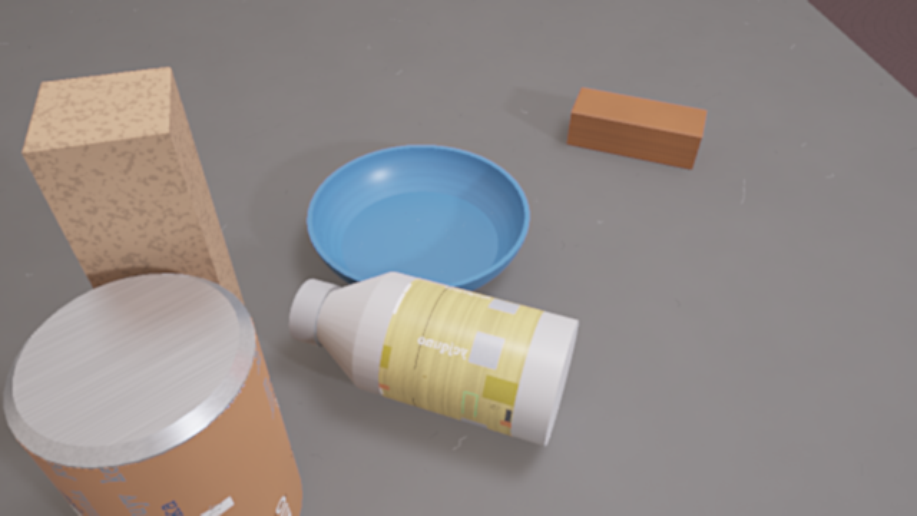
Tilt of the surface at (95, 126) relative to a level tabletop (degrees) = 0
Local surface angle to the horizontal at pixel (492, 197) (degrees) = 53
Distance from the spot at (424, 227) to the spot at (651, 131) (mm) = 162
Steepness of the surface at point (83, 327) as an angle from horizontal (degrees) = 0
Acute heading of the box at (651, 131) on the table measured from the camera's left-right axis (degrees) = 19
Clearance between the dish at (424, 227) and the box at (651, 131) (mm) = 77
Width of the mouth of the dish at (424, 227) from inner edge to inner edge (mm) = 119
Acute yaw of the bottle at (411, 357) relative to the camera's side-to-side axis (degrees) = 19
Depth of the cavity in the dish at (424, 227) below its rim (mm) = 24
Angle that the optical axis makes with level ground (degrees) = 45
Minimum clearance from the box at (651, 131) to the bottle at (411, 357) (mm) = 186
